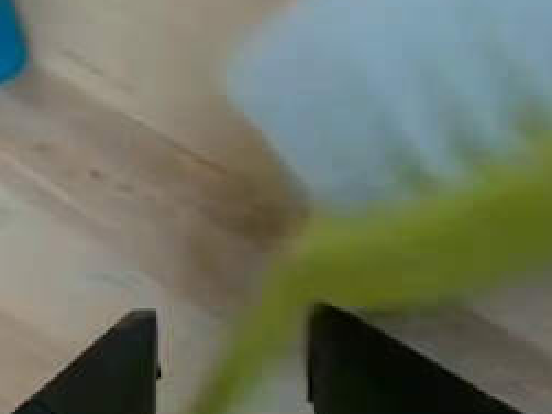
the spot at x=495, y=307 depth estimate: 0.102 m
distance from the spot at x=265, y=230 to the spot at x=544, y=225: 0.036 m
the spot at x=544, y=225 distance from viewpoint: 0.097 m
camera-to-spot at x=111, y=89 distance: 0.101 m
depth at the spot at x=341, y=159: 0.099 m
